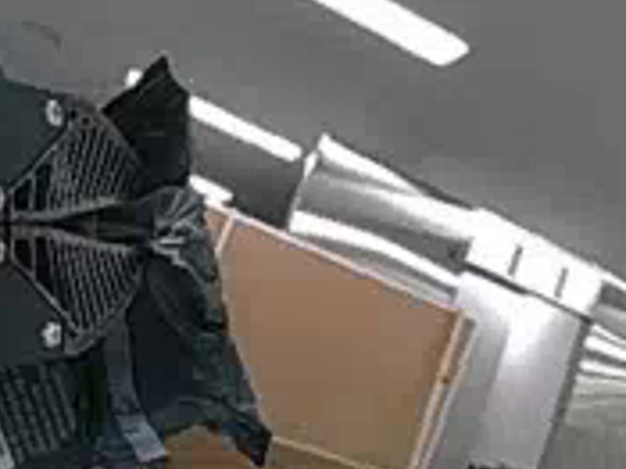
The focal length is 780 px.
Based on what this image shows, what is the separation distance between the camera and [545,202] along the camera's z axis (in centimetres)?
453.1

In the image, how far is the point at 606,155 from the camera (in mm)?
3772

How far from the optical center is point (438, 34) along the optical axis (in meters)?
3.268

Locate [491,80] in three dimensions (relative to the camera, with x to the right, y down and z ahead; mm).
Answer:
(839, -719, 3550)

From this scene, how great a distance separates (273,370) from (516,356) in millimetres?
2370

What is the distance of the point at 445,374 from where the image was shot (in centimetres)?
369.1

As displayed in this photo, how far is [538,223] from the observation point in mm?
4887

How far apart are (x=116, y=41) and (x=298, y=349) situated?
2.215 metres

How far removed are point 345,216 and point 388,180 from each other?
361 mm

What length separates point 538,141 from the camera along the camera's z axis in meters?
3.903

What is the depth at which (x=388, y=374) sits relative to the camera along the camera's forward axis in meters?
3.625

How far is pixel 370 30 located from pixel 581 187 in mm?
1535

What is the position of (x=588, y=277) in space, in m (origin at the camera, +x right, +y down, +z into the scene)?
(1.880, 0.293, 5.137)

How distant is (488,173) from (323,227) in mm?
1033

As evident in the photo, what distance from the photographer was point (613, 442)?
499.2 centimetres

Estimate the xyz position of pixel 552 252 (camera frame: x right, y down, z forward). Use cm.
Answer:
(162.5, 12.1, 512.1)

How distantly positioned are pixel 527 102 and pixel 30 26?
3.019m

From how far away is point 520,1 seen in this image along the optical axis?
2.956m
